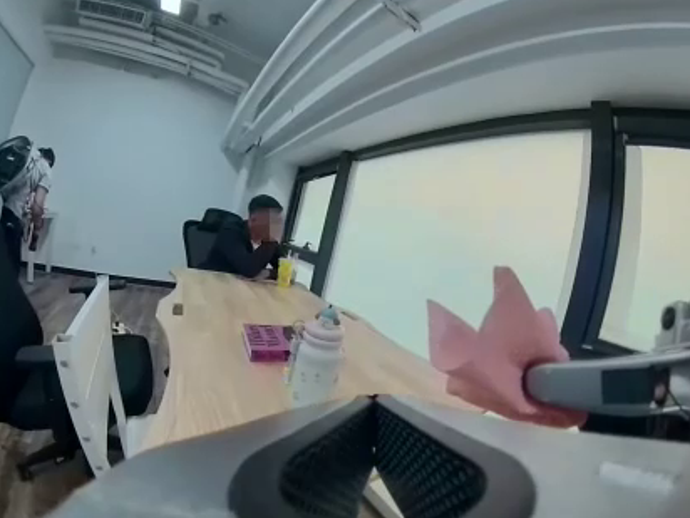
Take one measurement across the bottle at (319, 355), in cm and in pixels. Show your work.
Real size ≈ 7.8 cm
Opposite edges: (293, 355), (342, 355)
Size in the image = 342 − 293 = 49 px
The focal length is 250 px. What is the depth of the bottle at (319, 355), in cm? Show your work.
Depth = focal length × real size / size in the image = 250 × 7.8 / 49 = 39.8 cm
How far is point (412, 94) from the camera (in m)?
1.053
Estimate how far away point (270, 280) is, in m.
1.448
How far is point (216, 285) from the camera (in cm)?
105.3
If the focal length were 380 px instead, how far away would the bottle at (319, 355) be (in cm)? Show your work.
Depth = focal length × real size / size in the image = 380 × 7.8 / 49 = 60.5 cm
